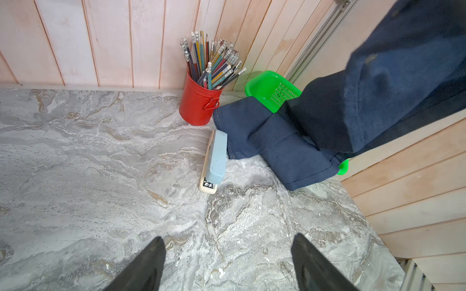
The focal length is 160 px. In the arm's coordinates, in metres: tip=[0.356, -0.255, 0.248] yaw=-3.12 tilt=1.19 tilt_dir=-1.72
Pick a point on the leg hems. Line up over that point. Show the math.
Leg hems: at (289, 161)
Spot straight below the gripper: (173, 272)
Error right in the image: about 0.230 m
Error up in the image: about 0.214 m
Image right, in the arm's axes = (cos(yaw), sin(yaw)) = (cos(-3.12), sin(-3.12)) = (-1.000, -0.022)
Image up, in the arm's axes = (-sin(yaw), cos(yaw)) = (0.022, -1.000)
Move = error right * image right + error up * image up = 0.230 * (-1.000, -0.022) + 0.214 * (0.022, -1.000) = (-0.225, -0.219) m
Target = tip + move = (0.356, -0.255) + (-0.225, -0.219) = (0.131, -0.474) m
Distance to move = sqrt((-0.225)^2 + (-0.219)^2) = 0.314 m
Lined up already (within 0.02 m)? 0.314 >= 0.02, so no
